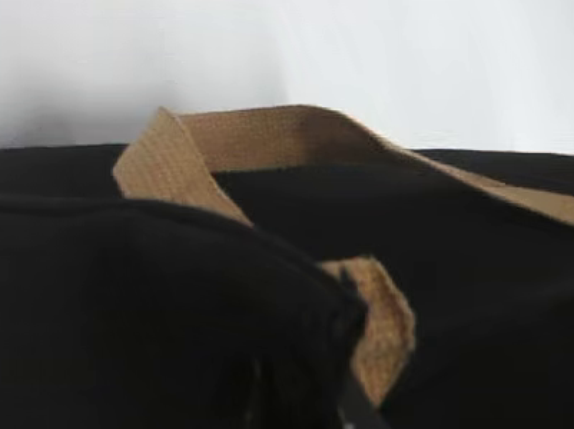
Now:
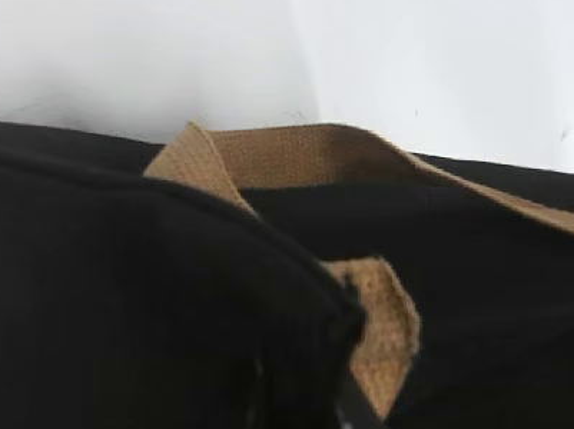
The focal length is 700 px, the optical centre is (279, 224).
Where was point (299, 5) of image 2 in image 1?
[222, 48]
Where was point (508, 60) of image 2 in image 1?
[445, 103]
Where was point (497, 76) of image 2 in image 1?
[434, 119]
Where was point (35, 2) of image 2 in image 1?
out of view
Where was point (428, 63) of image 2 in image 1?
[362, 107]
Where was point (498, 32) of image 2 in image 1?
[434, 74]
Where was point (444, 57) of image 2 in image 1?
[378, 101]
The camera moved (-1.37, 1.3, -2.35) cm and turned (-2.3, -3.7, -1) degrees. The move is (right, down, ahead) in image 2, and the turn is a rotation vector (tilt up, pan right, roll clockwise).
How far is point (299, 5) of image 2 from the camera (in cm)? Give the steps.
Match in image 1: (222, 48)
Lens distortion: small
With the camera's turn undone = (222, 48) rotated by (2.3, 3.7, 1) degrees = (270, 18)
Disparity in x = 270 - 299 = -29 px
Pixels from centre = 270 - 279 = -9 px
Depth = (focal length * move right - pixels from centre * move ahead) / disparity = (700 * (-1.37) - (-9) * (-2.35)) / (-29) = (-959 - 21.15) / (-29) = -980.15 / (-29) = 33.8 cm
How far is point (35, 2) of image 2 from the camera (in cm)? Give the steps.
Match in image 1: out of view, so can't triangulate
Depth by eye ~ 26.3 cm
